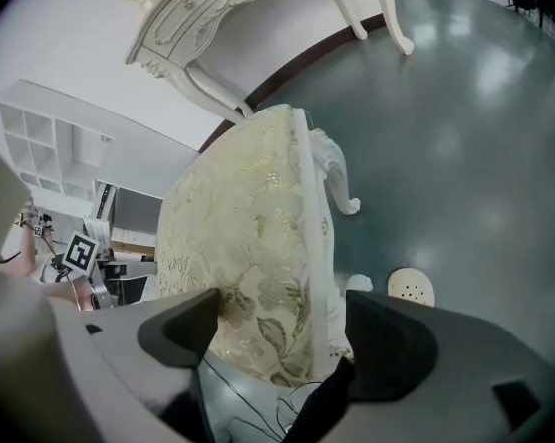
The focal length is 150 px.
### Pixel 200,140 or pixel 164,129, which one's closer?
Pixel 164,129, it seems.

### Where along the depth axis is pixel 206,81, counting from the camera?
Estimated at 640 mm.

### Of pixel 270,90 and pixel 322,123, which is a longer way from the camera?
That's pixel 270,90.

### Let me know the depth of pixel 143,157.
I'd say 752 mm.

